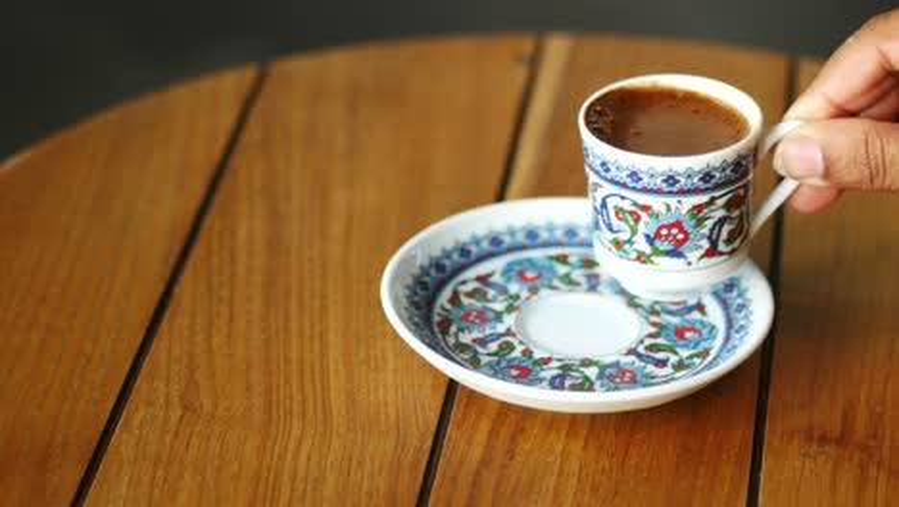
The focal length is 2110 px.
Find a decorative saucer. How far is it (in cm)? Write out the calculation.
Location: (561, 313)
Edge pixels: (385, 279), (750, 352)
Span in pixels = sqrt((750 - 385)^2 + (352 - 279)^2) = 372 px
True span ≈ 11.7 cm
Distance from the camera = focal length * true span / span in pixels = 2110 * 11.7 / 372 = 66.4 cm
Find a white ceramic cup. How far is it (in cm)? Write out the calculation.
Location: (679, 200)
Edge pixels: (621, 283), (750, 96)
Span in pixels = sqrt((750 - 621)^2 + (283 - 96)^2) = 227 px
True span ≈ 6.8 cm
Distance from the camera = focal length * true span / span in pixels = 2110 * 6.8 / 227 = 63.2 cm
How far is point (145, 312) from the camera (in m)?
0.68
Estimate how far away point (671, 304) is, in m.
0.67
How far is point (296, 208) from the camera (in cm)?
72.7
